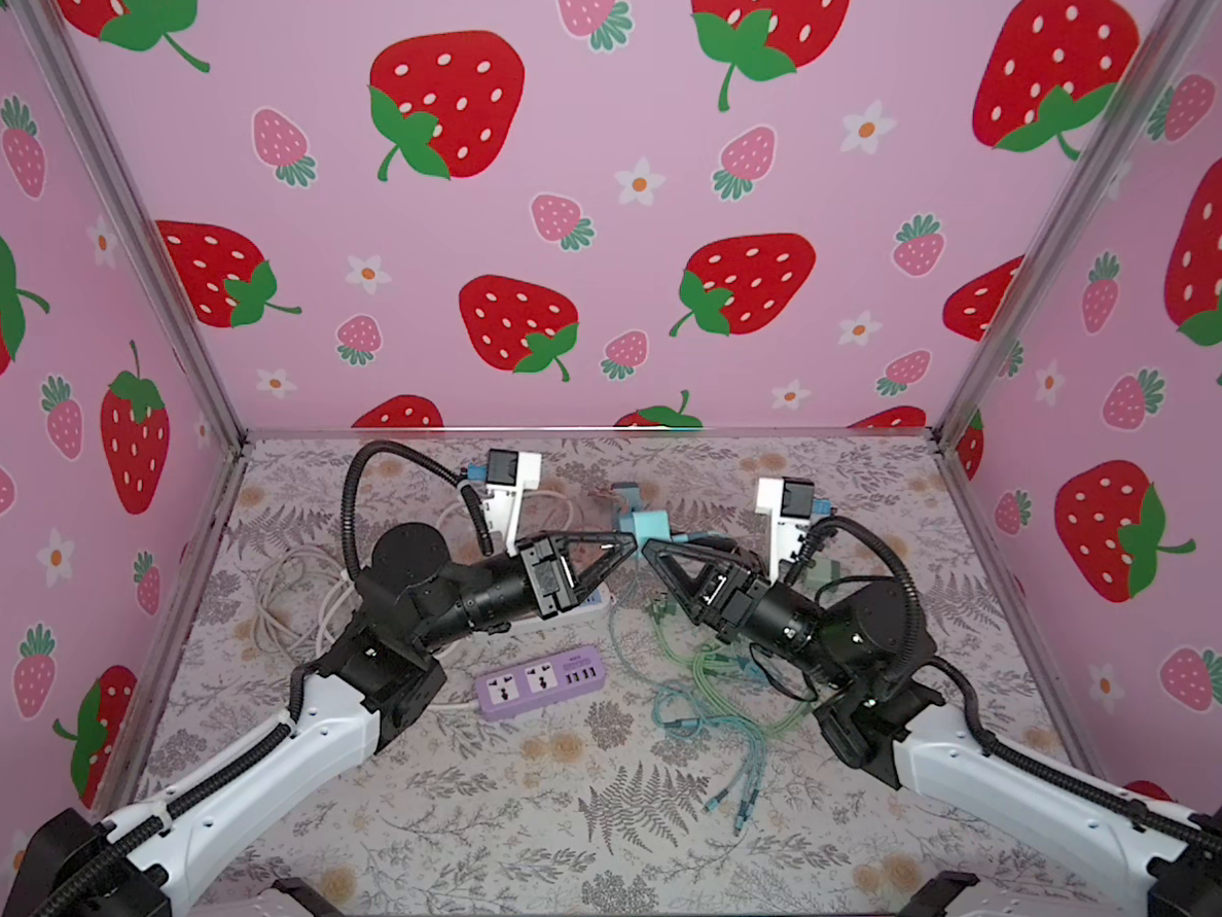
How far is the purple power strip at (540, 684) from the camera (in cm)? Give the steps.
Opposite edges: (475, 701), (605, 666)
Physical span ≈ 16.6 cm
Span in pixels = √((605 − 475)² + (701 − 666)²) = 135 px
Focal length ≈ 750 px
Depth = focal length × physical span / span in pixels = 750 × 16.6 / 135 = 92.2 cm
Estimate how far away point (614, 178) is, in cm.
95.8
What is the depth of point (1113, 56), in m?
0.843
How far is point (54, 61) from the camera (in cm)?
80.5
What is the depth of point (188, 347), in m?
1.103
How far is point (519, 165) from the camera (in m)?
0.937
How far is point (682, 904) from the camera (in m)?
0.798
